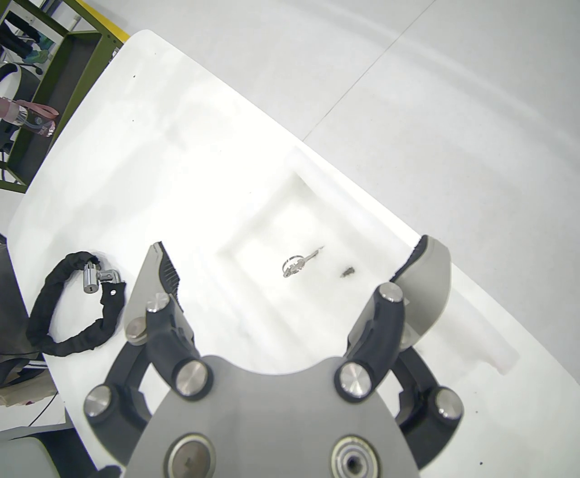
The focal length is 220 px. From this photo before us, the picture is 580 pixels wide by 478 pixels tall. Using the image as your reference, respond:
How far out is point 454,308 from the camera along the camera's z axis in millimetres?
185

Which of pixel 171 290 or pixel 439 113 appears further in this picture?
pixel 439 113

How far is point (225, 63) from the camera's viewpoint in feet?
3.46

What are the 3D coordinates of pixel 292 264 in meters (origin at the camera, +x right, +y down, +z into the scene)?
(0.010, 0.037, 0.236)

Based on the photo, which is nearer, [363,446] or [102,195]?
[363,446]

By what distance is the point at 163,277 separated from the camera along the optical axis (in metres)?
0.10

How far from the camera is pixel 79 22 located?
1.73m

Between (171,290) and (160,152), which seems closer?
(171,290)

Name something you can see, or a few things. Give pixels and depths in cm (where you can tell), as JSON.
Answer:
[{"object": "green-framed cart", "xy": [55, 67]}, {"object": "small silver key", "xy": [299, 263], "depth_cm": 23.2}]

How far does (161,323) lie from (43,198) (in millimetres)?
584

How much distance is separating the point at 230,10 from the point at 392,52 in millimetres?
919

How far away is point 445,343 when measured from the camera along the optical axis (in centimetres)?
18.5

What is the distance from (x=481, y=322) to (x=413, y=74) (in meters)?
1.00

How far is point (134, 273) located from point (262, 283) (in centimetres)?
21.2

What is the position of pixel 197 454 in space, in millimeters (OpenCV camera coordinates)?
(-19, 50, 45)

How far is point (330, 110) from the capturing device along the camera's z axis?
0.87m

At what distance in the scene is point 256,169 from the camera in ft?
0.91

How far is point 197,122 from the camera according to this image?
316 mm
